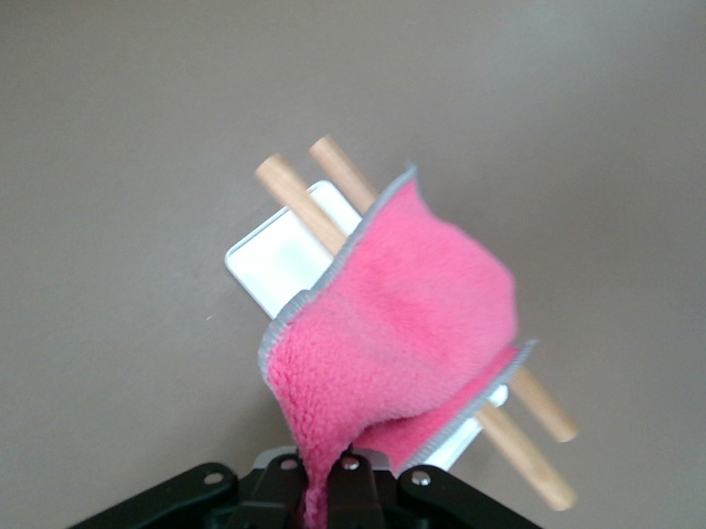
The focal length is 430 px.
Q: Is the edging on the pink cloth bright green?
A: No, the edging on the pink cloth is grey.
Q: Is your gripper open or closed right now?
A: It is closed, or nearly so, with its fingers pinching the material between them.
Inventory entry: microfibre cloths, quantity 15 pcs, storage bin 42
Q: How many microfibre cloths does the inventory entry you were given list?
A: 15 pcs
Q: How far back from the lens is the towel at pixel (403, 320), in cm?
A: 17.9 cm.
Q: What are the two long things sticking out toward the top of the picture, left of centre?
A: Wooden rods
